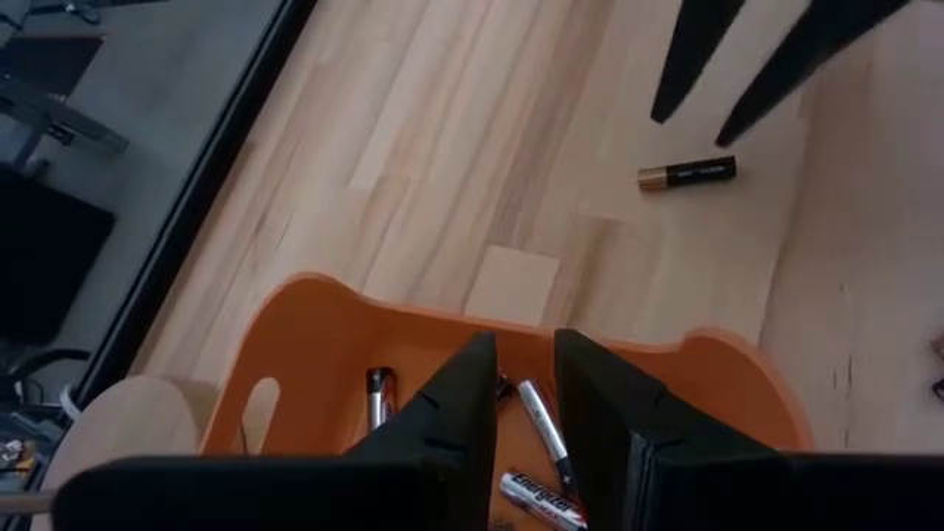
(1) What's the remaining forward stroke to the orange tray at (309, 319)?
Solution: approx. 9.7 centimeters
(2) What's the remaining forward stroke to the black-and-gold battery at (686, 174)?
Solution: approx. 13.0 centimeters
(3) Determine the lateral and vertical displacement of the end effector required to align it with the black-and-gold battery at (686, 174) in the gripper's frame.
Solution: right: 8.9 centimeters; up: 2.1 centimeters
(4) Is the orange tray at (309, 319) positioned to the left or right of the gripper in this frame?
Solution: left
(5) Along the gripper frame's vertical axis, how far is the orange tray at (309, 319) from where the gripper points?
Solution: down: 3.9 centimeters
